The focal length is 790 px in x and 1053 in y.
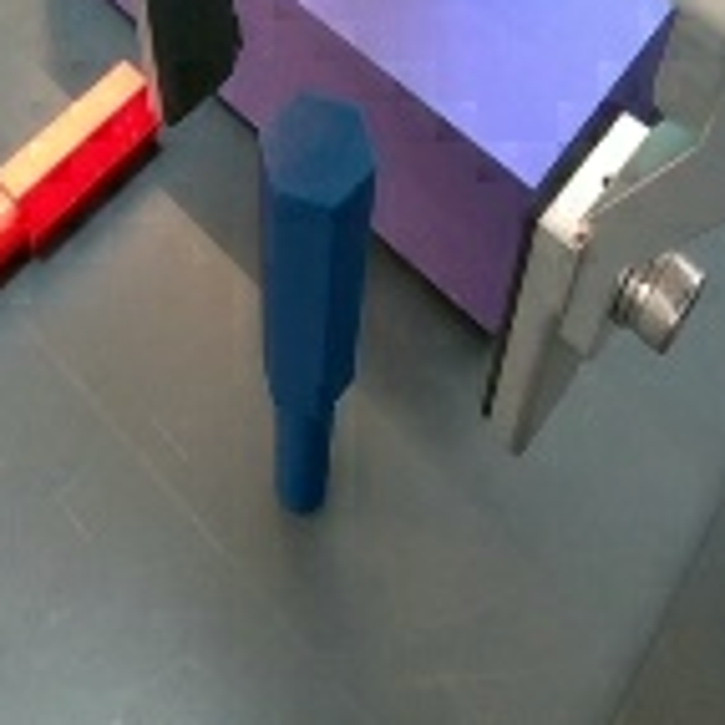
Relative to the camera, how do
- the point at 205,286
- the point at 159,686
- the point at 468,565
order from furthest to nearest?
1. the point at 205,286
2. the point at 468,565
3. the point at 159,686

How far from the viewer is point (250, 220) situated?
0.27 meters

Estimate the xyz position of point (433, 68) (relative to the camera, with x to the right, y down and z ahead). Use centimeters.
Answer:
(2.0, -6.2, 22.6)

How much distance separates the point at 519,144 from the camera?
0.705 feet

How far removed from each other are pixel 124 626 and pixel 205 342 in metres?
0.07

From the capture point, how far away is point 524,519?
0.23 metres

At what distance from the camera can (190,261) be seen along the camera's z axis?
25.8cm

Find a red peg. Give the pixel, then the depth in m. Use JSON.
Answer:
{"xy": [22, 195], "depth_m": 0.239}

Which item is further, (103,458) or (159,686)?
(103,458)

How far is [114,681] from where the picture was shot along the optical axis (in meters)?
0.20

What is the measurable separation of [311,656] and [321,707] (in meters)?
0.01

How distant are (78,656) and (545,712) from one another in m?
0.12

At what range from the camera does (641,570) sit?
0.23 m

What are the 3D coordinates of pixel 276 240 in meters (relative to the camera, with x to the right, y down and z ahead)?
(-0.016, -0.017, 0.149)

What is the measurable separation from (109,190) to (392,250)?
3.89 inches

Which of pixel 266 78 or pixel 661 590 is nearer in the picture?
pixel 661 590

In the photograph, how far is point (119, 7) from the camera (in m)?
0.31

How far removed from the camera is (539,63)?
9.05 inches
